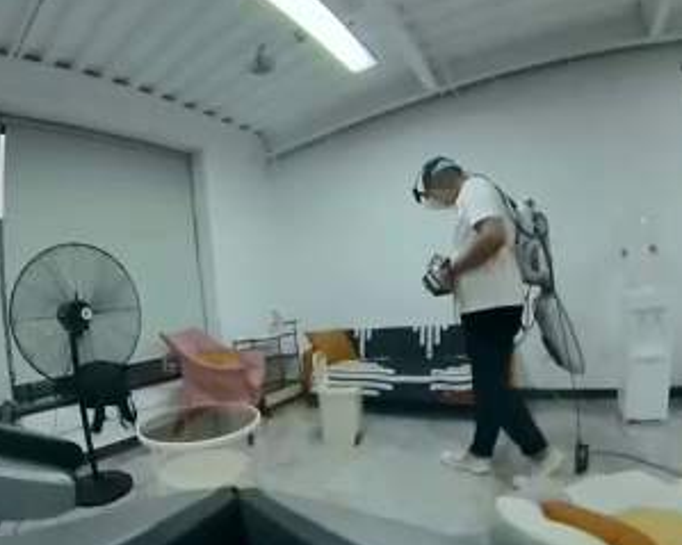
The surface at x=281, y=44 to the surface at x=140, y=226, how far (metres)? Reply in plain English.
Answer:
Just about 1.89 meters.
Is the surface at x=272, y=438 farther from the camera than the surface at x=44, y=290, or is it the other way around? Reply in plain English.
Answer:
The more distant is the surface at x=272, y=438.
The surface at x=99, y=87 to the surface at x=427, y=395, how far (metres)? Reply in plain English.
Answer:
My estimate is 3.48 meters.
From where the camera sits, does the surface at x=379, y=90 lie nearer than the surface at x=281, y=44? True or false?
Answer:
false
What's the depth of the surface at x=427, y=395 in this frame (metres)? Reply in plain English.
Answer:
The surface at x=427, y=395 sits about 2.51 meters away.
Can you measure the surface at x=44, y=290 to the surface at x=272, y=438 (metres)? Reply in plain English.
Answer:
The distance is about 1.82 meters.
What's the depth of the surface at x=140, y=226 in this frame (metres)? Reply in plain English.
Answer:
Roughly 2.64 meters.
